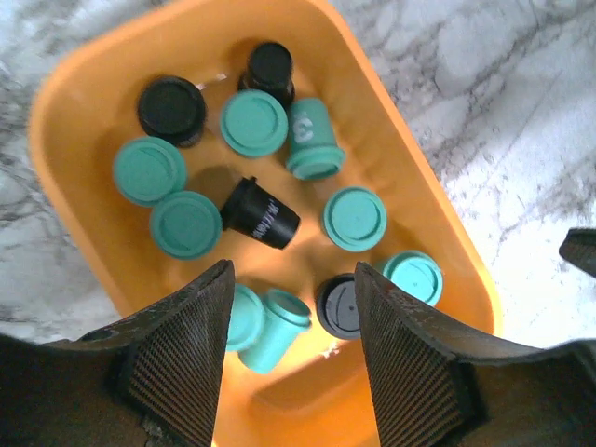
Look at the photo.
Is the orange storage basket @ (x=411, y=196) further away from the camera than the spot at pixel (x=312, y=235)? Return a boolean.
false
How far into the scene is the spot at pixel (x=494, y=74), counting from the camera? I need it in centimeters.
26.8 cm
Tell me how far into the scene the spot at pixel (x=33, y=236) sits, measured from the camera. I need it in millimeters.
219 mm
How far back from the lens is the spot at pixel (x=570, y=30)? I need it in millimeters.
278 mm
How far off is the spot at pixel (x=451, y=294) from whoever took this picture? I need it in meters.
0.215 m
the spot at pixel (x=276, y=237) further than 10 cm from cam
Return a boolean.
true
